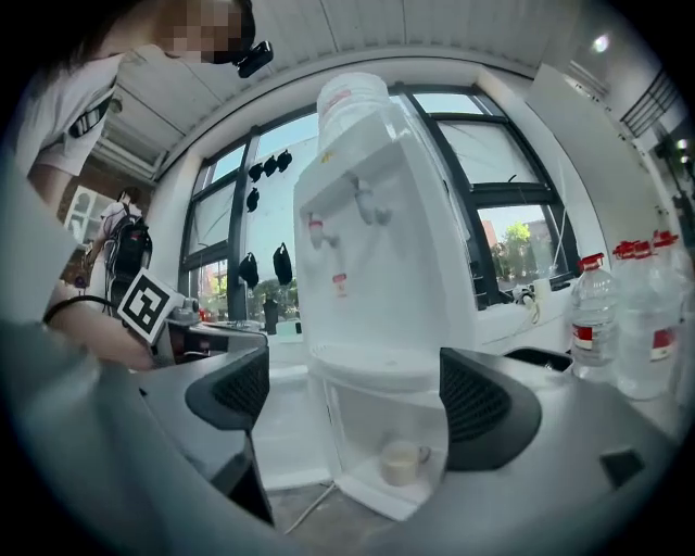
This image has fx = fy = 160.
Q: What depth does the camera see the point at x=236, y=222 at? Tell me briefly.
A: Approximately 126.0 cm.
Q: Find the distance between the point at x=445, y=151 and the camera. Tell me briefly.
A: Around 94.5 cm.
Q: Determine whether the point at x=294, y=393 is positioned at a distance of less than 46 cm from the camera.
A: yes
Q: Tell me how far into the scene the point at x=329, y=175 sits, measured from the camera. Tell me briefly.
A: About 27.9 cm.
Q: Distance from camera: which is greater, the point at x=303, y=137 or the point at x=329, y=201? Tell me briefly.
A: That would be the point at x=303, y=137.
